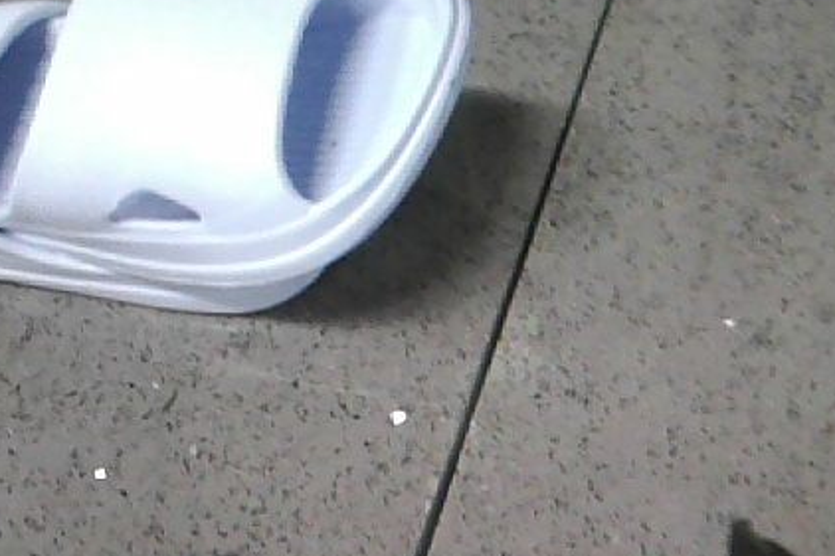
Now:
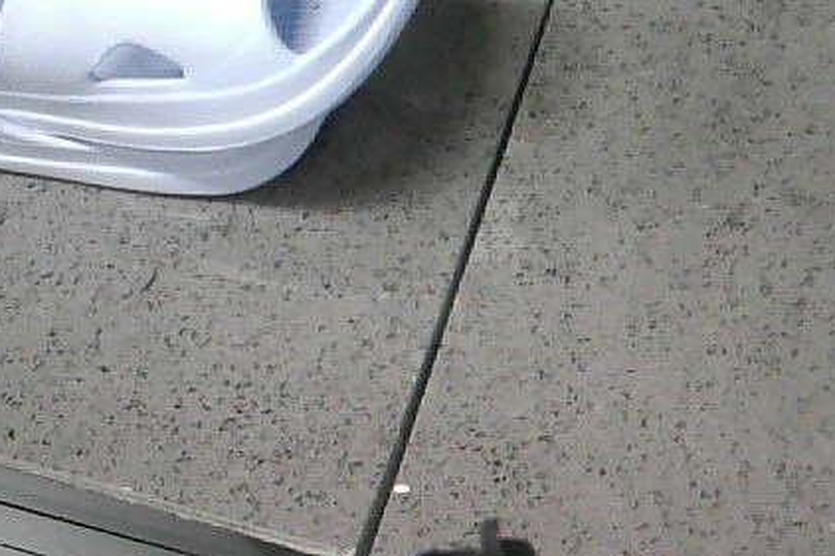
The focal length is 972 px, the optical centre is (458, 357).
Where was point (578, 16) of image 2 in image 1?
[604, 117]
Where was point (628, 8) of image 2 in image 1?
[655, 108]
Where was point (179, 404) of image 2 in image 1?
[195, 530]
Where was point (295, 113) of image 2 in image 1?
[309, 258]
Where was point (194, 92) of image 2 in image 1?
[210, 235]
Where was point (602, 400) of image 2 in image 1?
[620, 532]
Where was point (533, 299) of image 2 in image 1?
[550, 422]
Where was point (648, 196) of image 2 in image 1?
[671, 312]
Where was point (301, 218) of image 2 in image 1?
[319, 334]
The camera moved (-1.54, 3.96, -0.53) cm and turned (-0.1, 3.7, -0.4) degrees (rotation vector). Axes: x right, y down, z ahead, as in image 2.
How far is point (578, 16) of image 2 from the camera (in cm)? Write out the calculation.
Same point in image 1: (604, 117)
Lens distortion: small
With the camera's turn undone = (604, 117) rotated by (0.1, -3.7, 0.4) degrees = (542, 118)
Disparity in y = 118 − 16 = 102 px
Pixels from centre = 118 − 357 = -239 px
Depth = (focal length × move down − pixels from centre × move ahead) / disparity = (972 × 3.96 − (-239) × (-0.53)) / 102 = (3849.12 − 126.67) / 102 = 3722.45 / 102 = 36.5 cm
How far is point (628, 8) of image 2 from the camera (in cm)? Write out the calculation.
Same point in image 1: (655, 108)
Lens distortion: small
With the camera's turn undone = (655, 108) rotated by (0.1, -3.7, 0.4) degrees = (592, 110)
Disparity in y = 110 − 8 = 102 px
Pixels from centre = 110 − 357 = -247 px
Depth = (focal length × move down − pixels from centre × move ahead) / disparity = (972 × 3.96 − (-247) × (-0.53)) / 102 = (3849.12 − 130.91) / 102 = 3718.21 / 102 = 36.5 cm
